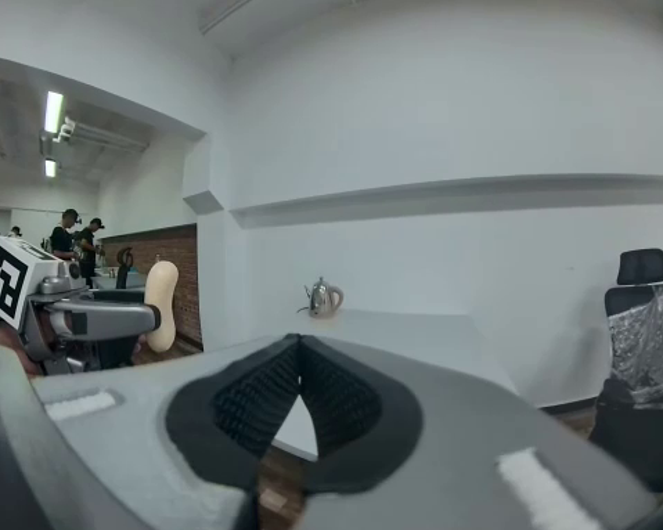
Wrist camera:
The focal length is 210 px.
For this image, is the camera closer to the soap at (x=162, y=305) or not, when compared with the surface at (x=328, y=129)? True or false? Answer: true
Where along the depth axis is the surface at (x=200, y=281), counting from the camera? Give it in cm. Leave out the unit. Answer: 161
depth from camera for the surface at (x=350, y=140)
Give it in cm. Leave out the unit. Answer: 107
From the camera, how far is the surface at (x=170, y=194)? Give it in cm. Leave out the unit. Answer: 190
